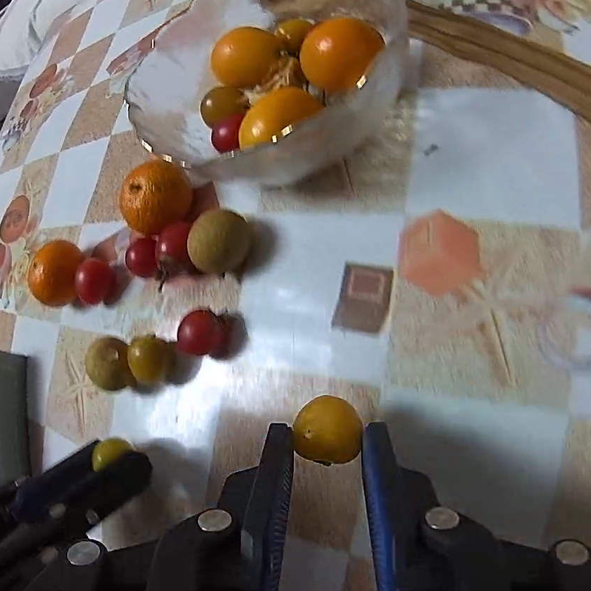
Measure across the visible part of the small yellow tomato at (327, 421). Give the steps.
Physical size: about 2.1 cm
Edge pixels: (327, 395), (327, 465)
Size in the image = 465 - 395 = 70 px
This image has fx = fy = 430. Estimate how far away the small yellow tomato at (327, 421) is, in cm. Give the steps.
Depth = focal length * physical size / size in the image = 430 * 2.1 / 70 = 12.9 cm
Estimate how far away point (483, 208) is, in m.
0.15
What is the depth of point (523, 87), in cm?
14.6
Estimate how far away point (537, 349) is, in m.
0.13
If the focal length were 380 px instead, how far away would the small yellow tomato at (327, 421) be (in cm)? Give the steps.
Depth = focal length * physical size / size in the image = 380 * 2.1 / 70 = 11.4 cm
